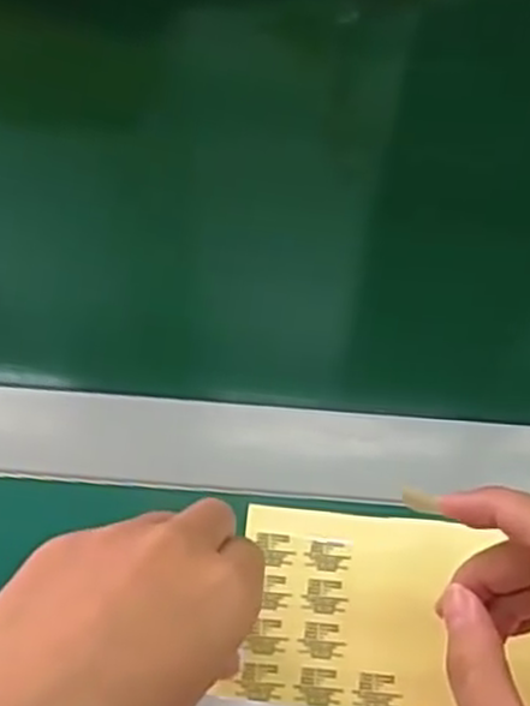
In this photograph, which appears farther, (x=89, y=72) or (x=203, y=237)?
(x=203, y=237)

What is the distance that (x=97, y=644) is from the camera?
9.48 inches

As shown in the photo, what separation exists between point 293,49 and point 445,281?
0.35 meters

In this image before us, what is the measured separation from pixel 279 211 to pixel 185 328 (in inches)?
9.06

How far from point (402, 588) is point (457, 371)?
28.47 inches

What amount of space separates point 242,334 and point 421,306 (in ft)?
1.07

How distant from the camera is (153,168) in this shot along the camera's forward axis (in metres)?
1.23

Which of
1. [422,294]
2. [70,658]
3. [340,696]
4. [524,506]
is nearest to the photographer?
[70,658]

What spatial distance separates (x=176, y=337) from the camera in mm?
1343

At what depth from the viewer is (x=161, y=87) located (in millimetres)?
1159

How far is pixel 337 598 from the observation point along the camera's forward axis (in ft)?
1.13

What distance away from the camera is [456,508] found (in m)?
0.29

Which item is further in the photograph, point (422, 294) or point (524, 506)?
point (422, 294)

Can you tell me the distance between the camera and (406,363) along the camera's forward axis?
1121mm

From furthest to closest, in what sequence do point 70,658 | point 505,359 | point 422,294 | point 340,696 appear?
point 422,294 > point 505,359 > point 340,696 > point 70,658

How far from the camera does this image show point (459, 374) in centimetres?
104.6

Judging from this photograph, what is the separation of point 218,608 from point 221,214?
40.92 inches

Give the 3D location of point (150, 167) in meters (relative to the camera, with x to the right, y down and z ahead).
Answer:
(-0.155, -0.252, 1.224)

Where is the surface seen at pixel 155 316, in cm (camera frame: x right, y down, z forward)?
(-16.2, -5.4, 132.7)

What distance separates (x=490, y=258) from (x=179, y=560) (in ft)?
2.64

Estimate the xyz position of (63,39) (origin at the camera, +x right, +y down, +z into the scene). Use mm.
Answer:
(-244, -380, 1099)

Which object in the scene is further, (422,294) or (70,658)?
(422,294)

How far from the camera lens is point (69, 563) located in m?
0.27
